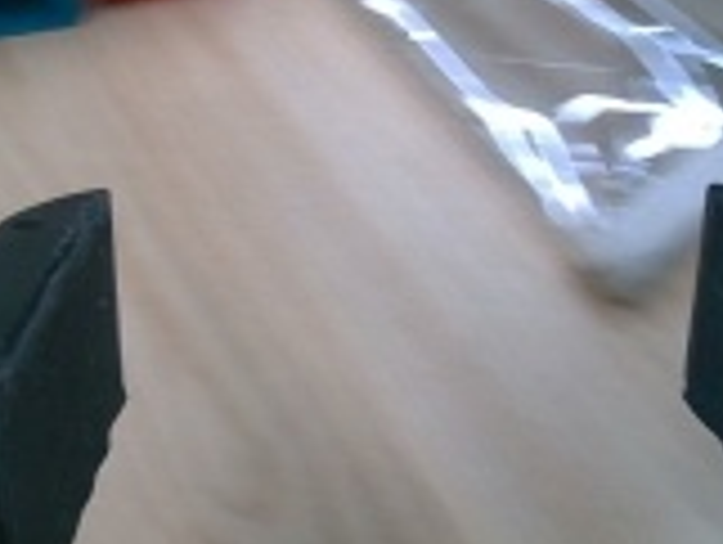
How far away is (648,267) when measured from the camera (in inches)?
6.03

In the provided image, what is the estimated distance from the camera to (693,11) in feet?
0.630

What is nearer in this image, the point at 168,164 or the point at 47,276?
the point at 47,276

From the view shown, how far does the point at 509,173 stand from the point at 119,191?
0.069 meters

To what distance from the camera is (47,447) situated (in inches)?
3.06

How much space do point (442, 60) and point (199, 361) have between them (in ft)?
0.245

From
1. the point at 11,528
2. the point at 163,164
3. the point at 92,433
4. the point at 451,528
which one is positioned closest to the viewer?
the point at 11,528

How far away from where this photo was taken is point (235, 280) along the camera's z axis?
0.161 meters

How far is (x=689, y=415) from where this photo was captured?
0.496ft

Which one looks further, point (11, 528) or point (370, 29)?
point (370, 29)

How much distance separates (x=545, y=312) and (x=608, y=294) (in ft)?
0.036

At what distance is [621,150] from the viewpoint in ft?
0.574

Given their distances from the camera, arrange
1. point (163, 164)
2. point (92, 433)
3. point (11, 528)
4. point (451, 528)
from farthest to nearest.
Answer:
point (163, 164) > point (451, 528) > point (92, 433) > point (11, 528)

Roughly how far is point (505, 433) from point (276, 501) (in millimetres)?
35

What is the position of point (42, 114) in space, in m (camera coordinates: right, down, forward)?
(-0.060, -0.029, 0.178)

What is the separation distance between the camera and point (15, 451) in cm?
7.1

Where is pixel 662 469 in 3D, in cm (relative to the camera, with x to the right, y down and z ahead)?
(4.4, 2.8, 14.7)

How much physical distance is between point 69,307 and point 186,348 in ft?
0.238

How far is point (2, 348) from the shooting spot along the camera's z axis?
0.230ft

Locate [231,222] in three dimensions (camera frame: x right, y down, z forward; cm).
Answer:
(-2.2, -0.9, 16.7)

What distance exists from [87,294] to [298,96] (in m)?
0.099

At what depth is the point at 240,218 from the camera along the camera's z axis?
16.8 cm

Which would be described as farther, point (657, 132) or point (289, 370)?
point (657, 132)
